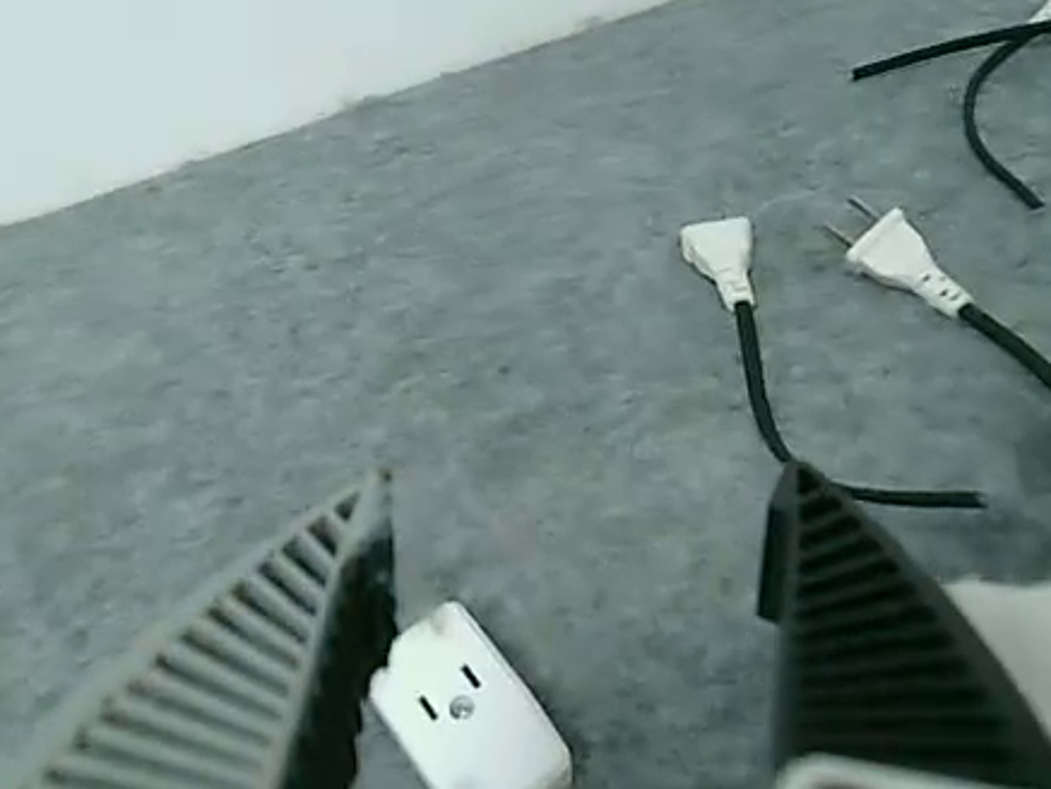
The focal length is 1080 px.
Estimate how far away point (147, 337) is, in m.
0.392
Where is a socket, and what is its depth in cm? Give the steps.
Pixel: (472, 722)
Endpoints: (421, 776), (534, 698)
Span in the image = sqrt((534 - 421)^2 + (776 - 698)^2) = 137 px
True span ≈ 3.0 cm
Distance = focal length * true span / span in the image = 1080 * 3.0 / 137 = 23.6 cm
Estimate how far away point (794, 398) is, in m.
0.321
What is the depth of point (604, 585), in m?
0.283
